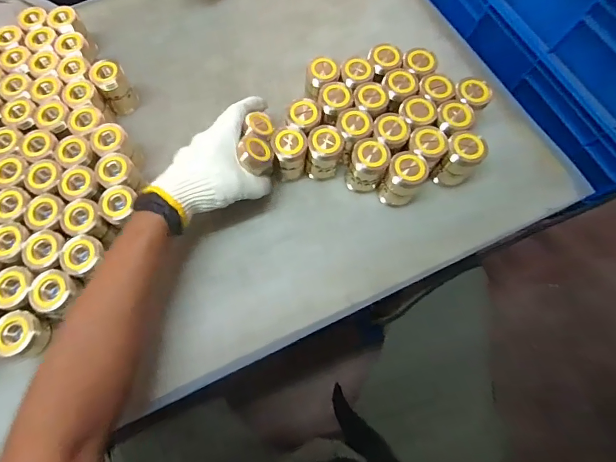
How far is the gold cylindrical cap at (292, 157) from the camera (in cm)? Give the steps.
Edges: (287, 125), (295, 180)
Physical size ≈ 6.5 cm
Size in the image = √((295 - 287)² + (180 - 125)²) = 56 px
Focal length ≈ 400 px
Depth = focal length · physical size / size in the image = 400 · 6.5 / 56 = 46.4 cm
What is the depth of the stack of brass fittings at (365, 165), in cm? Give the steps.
Edges: (368, 138), (368, 192)
Physical size ≈ 6.2 cm
Size in the image = 192 - 138 = 54 px
Depth = focal length · physical size / size in the image = 400 · 6.2 / 54 = 45.9 cm
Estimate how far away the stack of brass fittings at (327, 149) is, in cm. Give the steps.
Edges: (326, 124), (323, 180)
Physical size ≈ 6.6 cm
Size in the image = √((326 - 323)² + (180 - 124)²) = 56 px
Depth = focal length · physical size / size in the image = 400 · 6.6 / 56 = 47.1 cm
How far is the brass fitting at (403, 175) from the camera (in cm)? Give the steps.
Edges: (414, 153), (391, 206)
Physical size ≈ 6.7 cm
Size in the image = √((414 - 391)² + (206 - 153)²) = 58 px
Depth = focal length · physical size / size in the image = 400 · 6.7 / 58 = 46.2 cm
